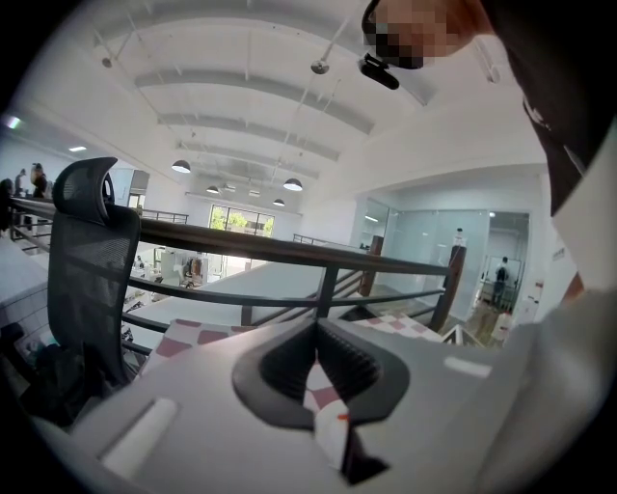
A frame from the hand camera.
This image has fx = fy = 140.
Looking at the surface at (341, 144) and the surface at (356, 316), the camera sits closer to the surface at (356, 316).
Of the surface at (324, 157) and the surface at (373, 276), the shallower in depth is the surface at (373, 276).
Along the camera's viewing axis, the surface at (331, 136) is 320 centimeters out.
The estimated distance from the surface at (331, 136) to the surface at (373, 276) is 350 centimeters.
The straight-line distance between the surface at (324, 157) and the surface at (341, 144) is 66 centimeters.
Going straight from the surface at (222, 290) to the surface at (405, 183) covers 318 centimeters.
